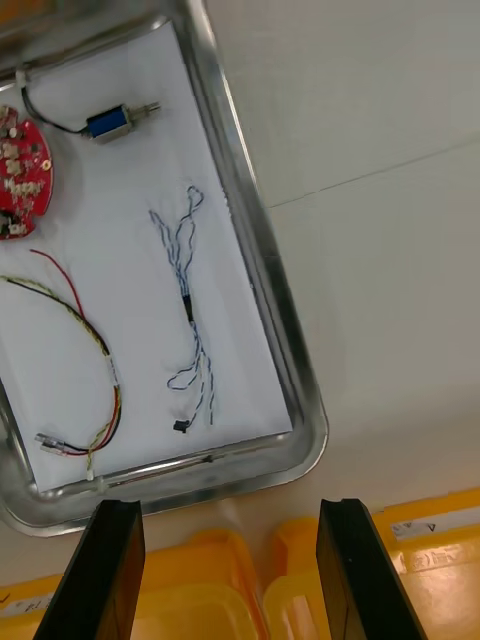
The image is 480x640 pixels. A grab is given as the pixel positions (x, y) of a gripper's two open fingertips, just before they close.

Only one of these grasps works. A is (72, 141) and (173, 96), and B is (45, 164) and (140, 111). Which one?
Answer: A

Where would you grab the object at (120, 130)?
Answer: [[113, 96], [133, 147]]

